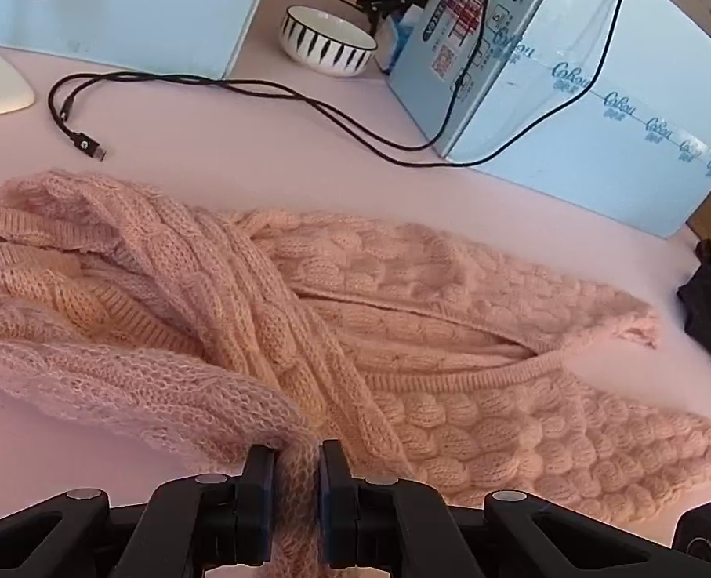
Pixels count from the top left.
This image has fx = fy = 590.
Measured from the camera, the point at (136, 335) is 239 mm away.
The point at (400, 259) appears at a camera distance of 390 mm.
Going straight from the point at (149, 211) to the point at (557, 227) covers 472 mm.
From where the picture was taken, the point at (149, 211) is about 255 mm away.
